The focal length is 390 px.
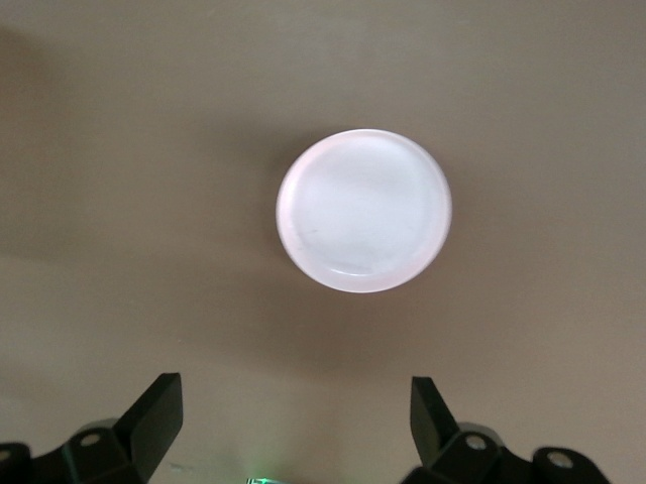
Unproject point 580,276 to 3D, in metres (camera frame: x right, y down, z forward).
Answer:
(0.303, 0.039, 0.459)

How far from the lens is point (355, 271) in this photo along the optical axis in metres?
0.462

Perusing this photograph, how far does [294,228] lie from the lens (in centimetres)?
44.3

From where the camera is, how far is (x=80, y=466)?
0.315 ft

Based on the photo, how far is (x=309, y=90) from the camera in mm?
394

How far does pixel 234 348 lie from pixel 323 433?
0.187 metres

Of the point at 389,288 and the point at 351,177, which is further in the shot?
the point at 389,288

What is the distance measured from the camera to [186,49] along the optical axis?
0.385 m

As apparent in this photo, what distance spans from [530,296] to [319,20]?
390 mm

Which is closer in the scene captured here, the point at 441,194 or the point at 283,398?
the point at 441,194

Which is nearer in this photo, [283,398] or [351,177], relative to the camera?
[351,177]

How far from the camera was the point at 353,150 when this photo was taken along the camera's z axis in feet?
1.354

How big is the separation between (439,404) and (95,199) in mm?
453

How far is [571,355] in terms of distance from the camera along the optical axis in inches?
19.70

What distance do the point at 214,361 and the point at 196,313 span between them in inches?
3.05

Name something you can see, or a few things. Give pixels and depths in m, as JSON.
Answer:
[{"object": "pink plate", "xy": [364, 211], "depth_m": 0.438}]

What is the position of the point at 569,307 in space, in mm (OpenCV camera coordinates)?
(299, 78, 475)

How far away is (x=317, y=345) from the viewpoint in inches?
20.05
